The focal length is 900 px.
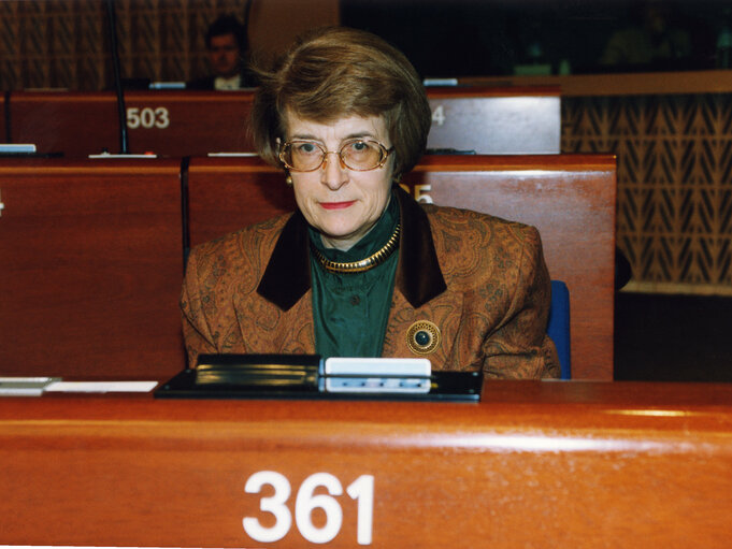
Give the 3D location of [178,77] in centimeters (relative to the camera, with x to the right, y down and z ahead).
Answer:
(-140, -147, 672)

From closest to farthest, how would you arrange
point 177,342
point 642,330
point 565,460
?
point 565,460
point 177,342
point 642,330

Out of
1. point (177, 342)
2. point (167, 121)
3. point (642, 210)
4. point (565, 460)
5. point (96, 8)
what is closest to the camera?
point (565, 460)

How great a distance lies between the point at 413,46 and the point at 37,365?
5714 mm

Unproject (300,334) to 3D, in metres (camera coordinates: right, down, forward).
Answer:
(-0.11, 0.10, 1.51)

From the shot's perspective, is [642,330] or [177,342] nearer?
[177,342]

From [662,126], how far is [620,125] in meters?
0.26

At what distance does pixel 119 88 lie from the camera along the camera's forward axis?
7.22ft

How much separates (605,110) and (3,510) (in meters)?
5.61

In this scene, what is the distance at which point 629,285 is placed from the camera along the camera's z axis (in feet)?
19.0

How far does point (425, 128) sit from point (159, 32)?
5541mm

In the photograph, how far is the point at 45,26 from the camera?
22.5 feet

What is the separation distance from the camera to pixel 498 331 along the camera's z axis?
152 cm

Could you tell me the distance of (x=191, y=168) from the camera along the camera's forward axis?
72.2 inches

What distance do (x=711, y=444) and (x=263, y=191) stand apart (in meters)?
1.42

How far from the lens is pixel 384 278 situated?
155 cm

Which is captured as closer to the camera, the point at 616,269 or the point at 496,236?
the point at 496,236

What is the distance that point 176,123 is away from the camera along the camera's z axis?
328cm

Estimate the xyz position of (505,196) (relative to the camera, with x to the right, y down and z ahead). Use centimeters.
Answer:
(28, -16, 180)

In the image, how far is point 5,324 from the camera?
180 centimetres

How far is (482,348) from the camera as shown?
1499 mm

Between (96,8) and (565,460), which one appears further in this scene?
(96,8)

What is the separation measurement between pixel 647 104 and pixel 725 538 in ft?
18.1
